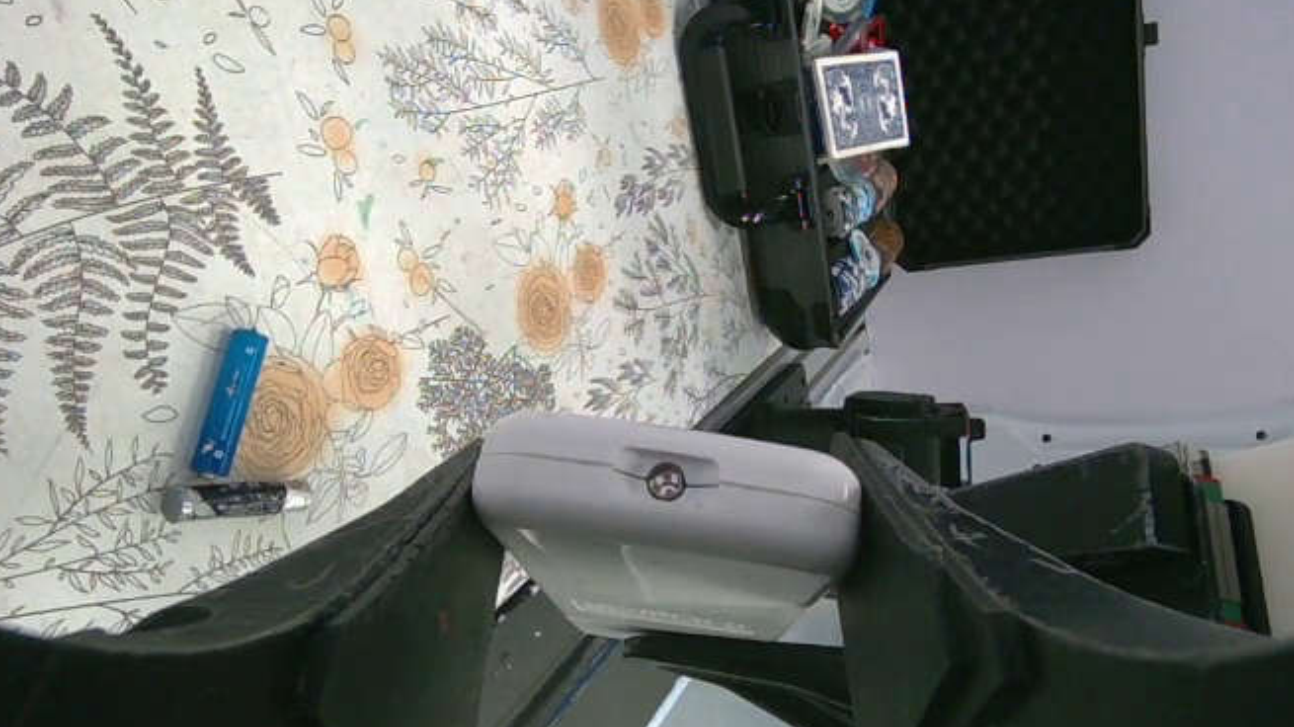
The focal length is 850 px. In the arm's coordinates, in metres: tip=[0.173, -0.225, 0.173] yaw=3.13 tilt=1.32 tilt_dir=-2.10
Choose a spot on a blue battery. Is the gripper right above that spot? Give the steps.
Blue battery: pixel (247, 344)
Spot straight below the gripper: (130, 454)
Error right in the picture ≈ 0.026 m
Error up in the picture ≈ 0.031 m
Picture right, in the arm's axes = (cos(yaw), sin(yaw)) = (cos(3.13), sin(3.13)) = (-1.000, 0.012)
Picture up, in the arm's axes = (-sin(yaw), cos(yaw)) = (-0.012, -1.000)
Move = error right · picture right + error up · picture up = 0.026 · (-1.000, 0.012) + 0.031 · (-0.012, -1.000) = (-0.026, -0.031) m
New position = tip + move = (0.173, -0.225) + (-0.026, -0.031) = (0.147, -0.256) m
Distance to move = √((-0.026)² + (-0.031)²) = 0.040 m
Lined up (within 0.02 m)? 0.040 ≥ 0.02, so no
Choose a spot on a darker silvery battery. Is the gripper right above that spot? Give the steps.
Darker silvery battery: pixel (218, 498)
Spot straight below the gripper: (130, 454)
Error right in the picture ≈ 0.021 m
Error up in the picture ≈ -0.013 m
Picture right, in the arm's axes = (cos(yaw), sin(yaw)) = (cos(3.13), sin(3.13)) = (-1.000, 0.012)
Picture up, in the arm's axes = (-sin(yaw), cos(yaw)) = (-0.012, -1.000)
Move = error right · picture right + error up · picture up = 0.021 · (-1.000, 0.012) + (-0.013) · (-0.012, -1.000) = (-0.021, 0.013) m
New position = tip + move = (0.173, -0.225) + (-0.021, 0.013) = (0.152, -0.212) m
Distance to move = √((-0.021)² + 0.013²) = 0.025 m
Lined up (within 0.02 m)? 0.025 ≥ 0.02, so no
